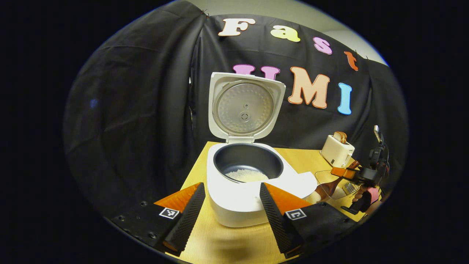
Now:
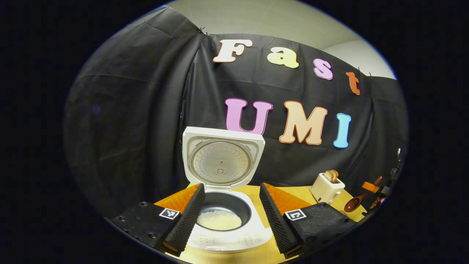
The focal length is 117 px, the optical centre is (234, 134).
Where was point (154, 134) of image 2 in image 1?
[164, 100]
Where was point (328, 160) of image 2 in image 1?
[334, 124]
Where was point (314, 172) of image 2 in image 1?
[322, 136]
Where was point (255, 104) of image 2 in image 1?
[262, 68]
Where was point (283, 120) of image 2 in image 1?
[290, 83]
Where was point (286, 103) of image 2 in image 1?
[292, 68]
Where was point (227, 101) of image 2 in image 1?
[235, 67]
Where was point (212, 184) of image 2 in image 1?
[235, 135]
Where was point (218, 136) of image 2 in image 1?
[245, 76]
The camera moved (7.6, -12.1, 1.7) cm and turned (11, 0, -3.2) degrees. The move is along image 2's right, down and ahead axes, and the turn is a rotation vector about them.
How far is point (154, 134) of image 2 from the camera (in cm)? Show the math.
Match in image 1: (164, 100)
Lens distortion: too large to triangulate
Depth ≈ 52.4 cm
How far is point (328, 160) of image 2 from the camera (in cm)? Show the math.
Match in image 1: (334, 124)
Lens distortion: too large to triangulate
Depth ≈ 64.1 cm
